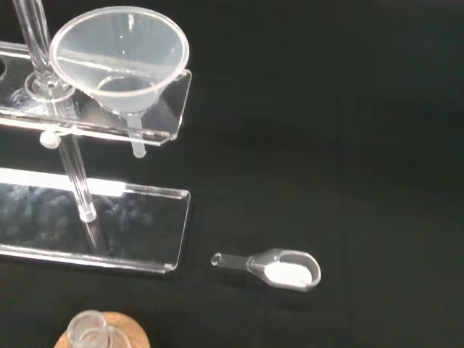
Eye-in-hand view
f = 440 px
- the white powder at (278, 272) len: 4.7 cm
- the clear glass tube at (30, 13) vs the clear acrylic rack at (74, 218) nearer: the clear glass tube
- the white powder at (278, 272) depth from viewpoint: 43.2 cm
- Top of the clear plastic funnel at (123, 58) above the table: 22.0 cm
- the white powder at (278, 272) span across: 2.1 cm
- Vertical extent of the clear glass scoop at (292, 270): 1.9 cm
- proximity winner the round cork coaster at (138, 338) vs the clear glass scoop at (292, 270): the round cork coaster
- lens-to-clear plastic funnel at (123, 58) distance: 32.8 cm
